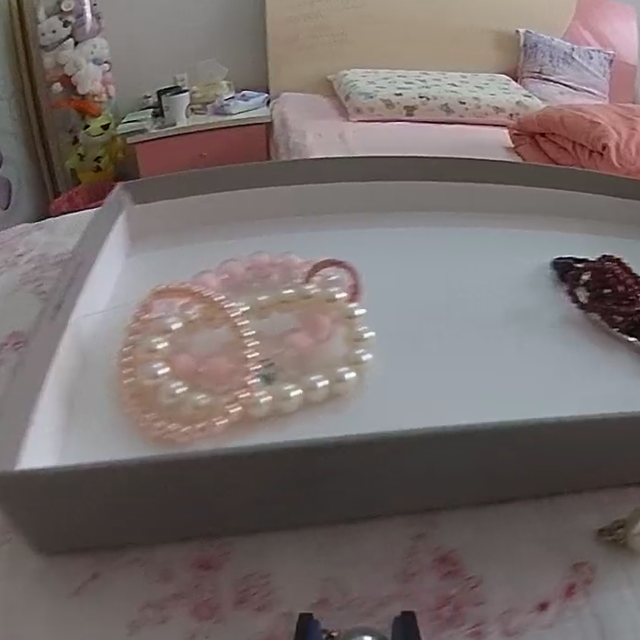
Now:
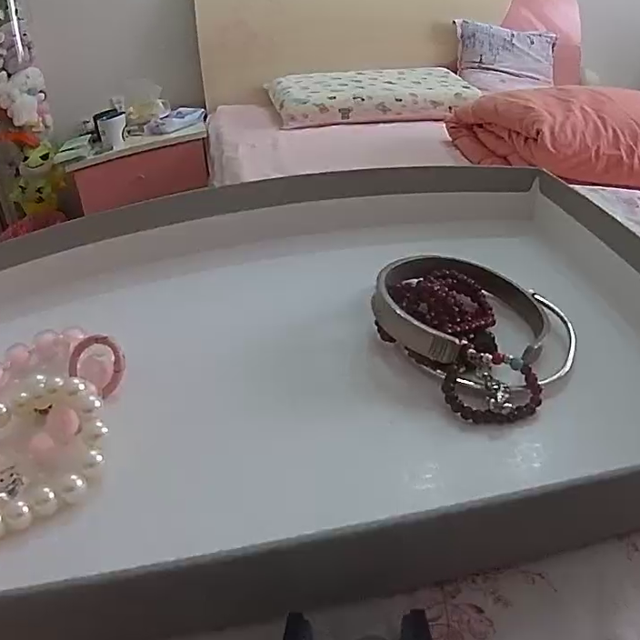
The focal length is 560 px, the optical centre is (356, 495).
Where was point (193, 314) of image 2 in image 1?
[397, 260]
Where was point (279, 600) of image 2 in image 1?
[570, 473]
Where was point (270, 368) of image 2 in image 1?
[486, 312]
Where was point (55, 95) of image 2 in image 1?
[119, 68]
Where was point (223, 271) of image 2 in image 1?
[411, 230]
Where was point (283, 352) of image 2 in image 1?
[492, 301]
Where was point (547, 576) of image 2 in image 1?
out of view
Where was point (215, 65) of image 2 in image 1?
[282, 53]
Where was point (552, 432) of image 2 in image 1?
out of view
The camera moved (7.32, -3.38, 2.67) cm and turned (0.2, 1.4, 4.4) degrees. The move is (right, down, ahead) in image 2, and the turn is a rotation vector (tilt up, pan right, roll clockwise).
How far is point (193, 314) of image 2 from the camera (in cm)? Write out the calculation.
Same point in image 1: (397, 260)
Lens distortion: too large to triangulate
Depth by eye: about 21.9 cm
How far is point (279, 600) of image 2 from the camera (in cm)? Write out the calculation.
Same point in image 1: (570, 473)
Lens distortion: too large to triangulate
Depth by eye: about 12.4 cm
